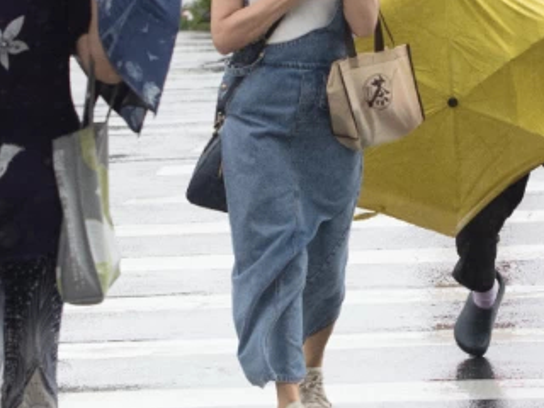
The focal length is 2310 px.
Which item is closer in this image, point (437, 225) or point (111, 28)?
point (111, 28)

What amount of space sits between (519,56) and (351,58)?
35.8 inches

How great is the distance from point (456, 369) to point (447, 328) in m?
0.72

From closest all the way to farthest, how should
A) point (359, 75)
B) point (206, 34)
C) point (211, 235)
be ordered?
point (359, 75), point (211, 235), point (206, 34)

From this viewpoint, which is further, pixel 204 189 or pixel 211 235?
pixel 211 235

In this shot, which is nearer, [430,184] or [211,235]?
[430,184]

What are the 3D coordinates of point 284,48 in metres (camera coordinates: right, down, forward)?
(0.04, -0.43, 6.38)

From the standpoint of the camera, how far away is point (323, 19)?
21.0 feet

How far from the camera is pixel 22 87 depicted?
16.8 ft

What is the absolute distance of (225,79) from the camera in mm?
6582

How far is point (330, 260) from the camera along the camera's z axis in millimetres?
6675

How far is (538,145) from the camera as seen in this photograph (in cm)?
714

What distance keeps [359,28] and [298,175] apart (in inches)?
17.4

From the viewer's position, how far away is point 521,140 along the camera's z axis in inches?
281

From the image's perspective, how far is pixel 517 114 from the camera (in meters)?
7.12

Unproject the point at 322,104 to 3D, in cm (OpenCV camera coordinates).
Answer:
(14, -27, 639)

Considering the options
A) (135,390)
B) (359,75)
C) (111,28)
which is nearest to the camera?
(111,28)

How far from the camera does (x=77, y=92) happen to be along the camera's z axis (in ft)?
60.2

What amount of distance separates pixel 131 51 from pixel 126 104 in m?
0.22

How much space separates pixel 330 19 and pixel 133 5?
149 cm

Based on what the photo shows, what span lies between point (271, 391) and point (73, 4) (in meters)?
2.66

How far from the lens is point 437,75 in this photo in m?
7.14

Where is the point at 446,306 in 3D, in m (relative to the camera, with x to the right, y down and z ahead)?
(0.67, 0.39, 8.89)
